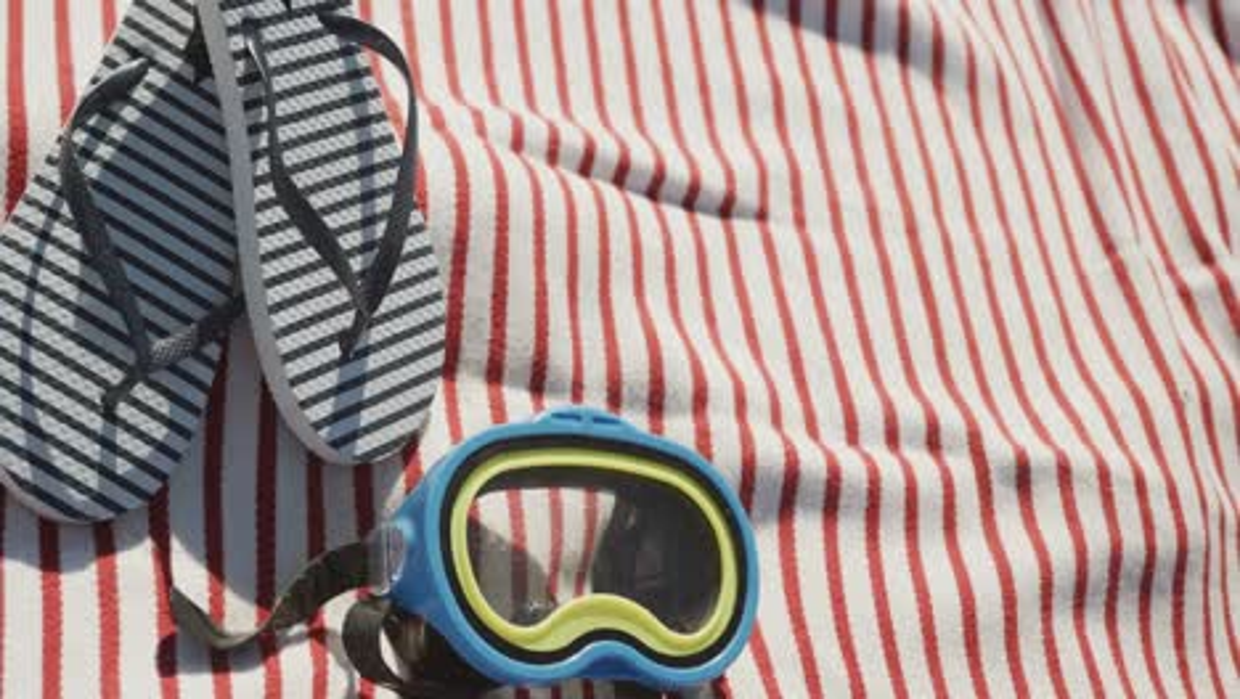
Q: Please estimate how far the mask lens seen at (592, 546) lies from the black mask strap seen at (287, 605). [centimetres] Tell me briefly.
A: About 14 cm apart.
Q: how far away is the yellow lens rim seen at (594, 602) from the surface at (366, 146)
[centimetres] Answer in a sentence.
A: It comes to 26 cm.
Q: dist the surface at (809, 239) to the surface at (957, 525)? [centimetres] Tell me briefly.
A: Looks like 18 cm.
Q: Can you tell me whether the yellow lens rim or the surface at (809, 239) is closer to the camera? Tell me briefly.
A: The yellow lens rim, I think.
